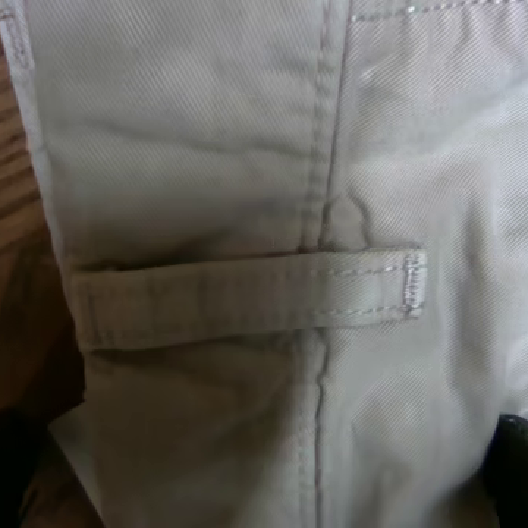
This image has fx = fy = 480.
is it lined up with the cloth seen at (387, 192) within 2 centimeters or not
nope
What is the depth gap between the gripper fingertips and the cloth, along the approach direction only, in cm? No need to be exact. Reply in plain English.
Roughly 2 centimeters ahead of the tips.
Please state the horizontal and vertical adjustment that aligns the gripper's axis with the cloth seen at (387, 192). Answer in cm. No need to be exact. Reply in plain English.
It's 3 centimeters to the right and 4 centimeters up in the gripper's frame.
